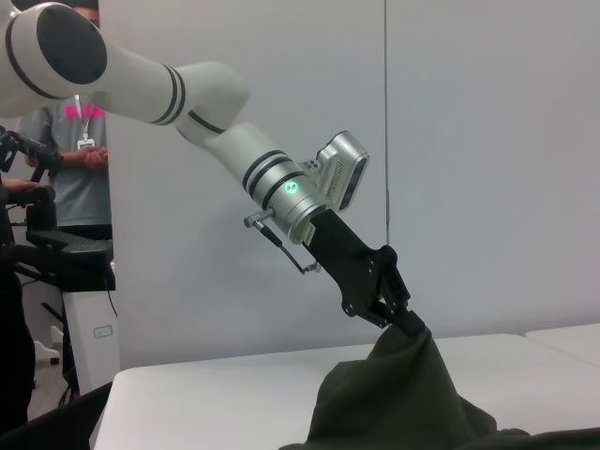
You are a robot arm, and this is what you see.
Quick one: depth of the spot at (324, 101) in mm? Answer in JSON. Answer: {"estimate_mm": 834}
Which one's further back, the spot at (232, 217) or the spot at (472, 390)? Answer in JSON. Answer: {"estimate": "spot at (232, 217)"}
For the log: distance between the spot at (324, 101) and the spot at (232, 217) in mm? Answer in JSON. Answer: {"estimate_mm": 216}
